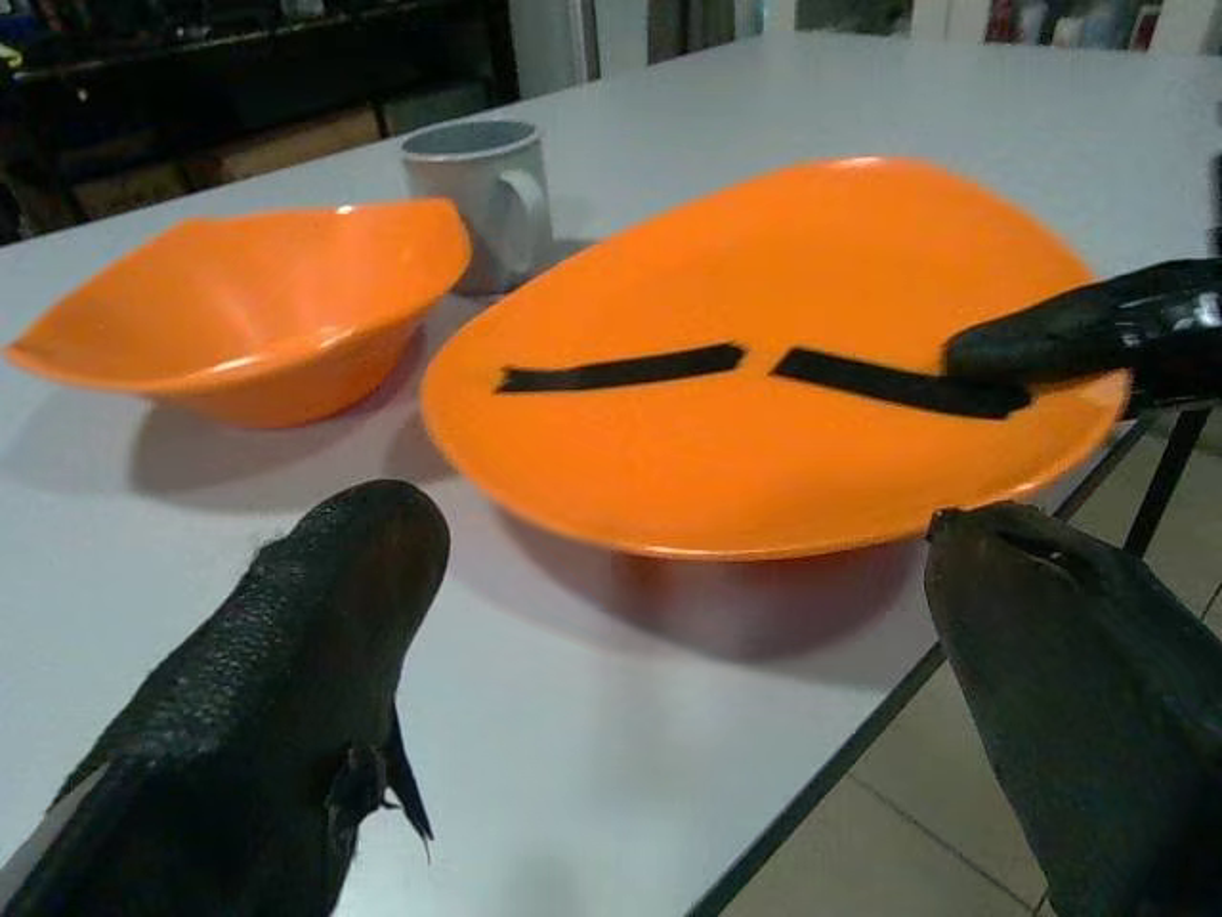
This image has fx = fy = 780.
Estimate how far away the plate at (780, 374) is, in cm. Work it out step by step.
Physical size ≈ 20.4 cm
Edge pixels: (472, 479), (1085, 271)
Apparent size = sqrt((1085 - 472)^2 + (479 - 271)^2) = 647 px
Distance from the camera = focal length * physical size / apparent size = 780 * 20.4 / 647 = 24.6 cm
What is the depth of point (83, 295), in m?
0.338
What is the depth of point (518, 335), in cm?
31.1
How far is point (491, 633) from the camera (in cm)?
23.1
